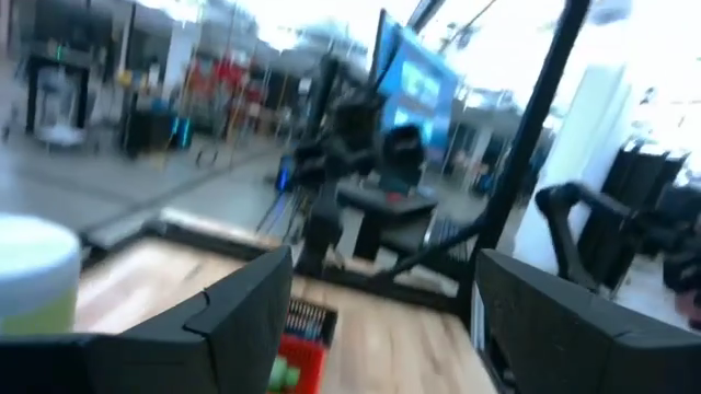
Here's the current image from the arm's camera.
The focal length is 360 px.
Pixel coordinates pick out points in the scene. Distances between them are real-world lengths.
* **the spot at pixel (152, 280) distance from the spot at pixel (112, 62):** 287 centimeters.
* **the spot at pixel (550, 166) camera distance:** 260 centimeters.
* **the spot at pixel (471, 99) distance from viewpoint:** 321 centimeters.
* **the spot at pixel (112, 62) depth:** 266 centimeters.
* **the spot at pixel (409, 216) depth:** 98 centimeters.
* **the spot at pixel (152, 280) or the spot at pixel (314, 257) farther away:** The spot at pixel (314, 257).
* **the spot at pixel (651, 131) depth estimate:** 263 centimeters.
* **the spot at pixel (550, 166) → the spot at pixel (651, 131) length:** 83 centimeters.
